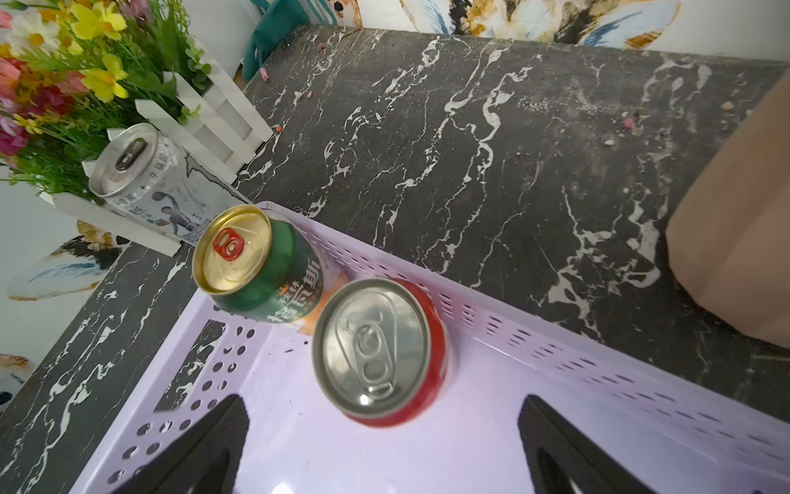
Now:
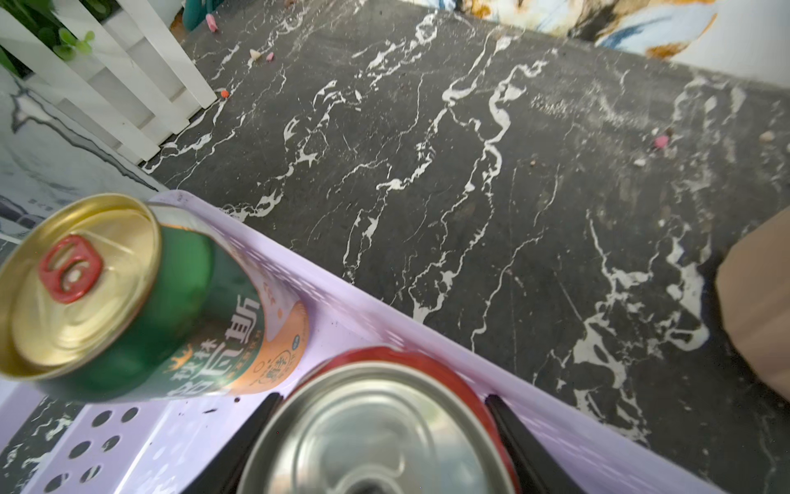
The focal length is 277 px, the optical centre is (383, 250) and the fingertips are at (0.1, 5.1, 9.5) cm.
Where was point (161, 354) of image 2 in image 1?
[270, 290]
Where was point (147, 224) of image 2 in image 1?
[262, 219]
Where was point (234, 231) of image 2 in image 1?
[303, 223]
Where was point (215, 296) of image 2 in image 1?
[296, 259]
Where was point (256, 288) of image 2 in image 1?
[317, 257]
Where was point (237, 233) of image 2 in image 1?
[305, 224]
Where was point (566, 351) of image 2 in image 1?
[542, 295]
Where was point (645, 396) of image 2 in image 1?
[604, 322]
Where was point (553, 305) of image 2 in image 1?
[533, 262]
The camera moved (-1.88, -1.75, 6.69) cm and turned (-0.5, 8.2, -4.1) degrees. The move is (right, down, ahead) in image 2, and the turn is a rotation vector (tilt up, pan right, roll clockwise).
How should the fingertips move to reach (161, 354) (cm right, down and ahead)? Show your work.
Same point in image 1: (270, 290)
Lens distortion: small
Without the rotation = (270, 290) rotated by (0.5, -8.2, 4.1) degrees = (218, 280)
Parallax in y = 280 − 354 = -74 px
Pixels from centre = 280 − 250 = 30 px
Depth = (focal length × move down − pixels from centre × move ahead) ÷ parallax = (277 × (-1.75) − 30 × 6.69) ÷ (-74) = (-484.75 − 200.7) ÷ (-74) = -685.45 ÷ (-74) = 9.3 cm
Right of the camera ≈ -7.4 cm
Down from the camera ≈ 3.3 cm
From the fingertips = (right, down, depth) − fingertips = (-7.4, 3.3, 9.3) − (0.1, 5.1, 9.5) = (-7.5, -1.8, -0.2) cm
Between the fingers? no
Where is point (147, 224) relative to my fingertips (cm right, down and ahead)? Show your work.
Same point in image 1: (262, 219)
Lens distortion: small
Without the rotation = (262, 219) rotated by (0.5, -8.2, 4.1) degrees = (214, 203)
Parallax in x = 214 − 147 = 67 px
Pixels from centre = 214 − 383 = -169 px
Depth = (focal length × move right − pixels from centre × move ahead) ÷ parallax = (277 × (-1.88) − (-169) × 6.69) ÷ 67 = (-520.76 − (-1130.61)) ÷ 67 = 609.85 ÷ 67 = 9.1 cm
Right of the camera = (x − centre x) × depth ÷ focal length = (147 − 383) × 9.1 ÷ 277 = -7.8 cm
Down from the camera = (y − centre y) × depth ÷ focal length = (224 − 250) × 9.1 ÷ 277 = -0.9 cm
From the fingertips = (right, down, depth) − fingertips = (-7.8, -0.9, 9.1) − (0.1, 5.1, 9.5) = (-7.9, -6.0, -0.4) cm
Between the fingers? no
